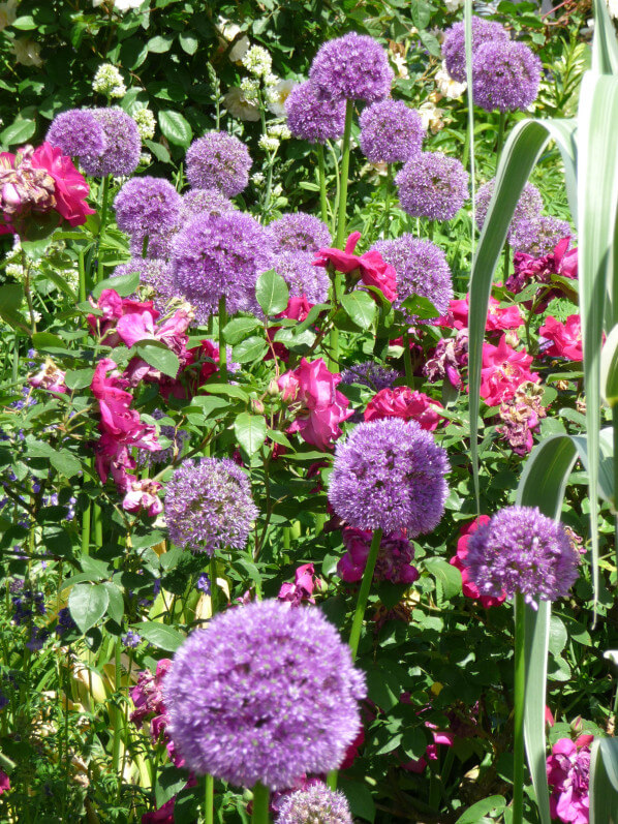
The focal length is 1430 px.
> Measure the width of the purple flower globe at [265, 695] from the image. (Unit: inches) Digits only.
4.6
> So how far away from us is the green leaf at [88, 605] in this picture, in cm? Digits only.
119.0
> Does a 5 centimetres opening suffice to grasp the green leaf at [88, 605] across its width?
Yes.
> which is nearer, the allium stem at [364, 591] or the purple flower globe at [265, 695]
purple flower globe
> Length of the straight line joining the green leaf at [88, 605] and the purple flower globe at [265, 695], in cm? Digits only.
34.9
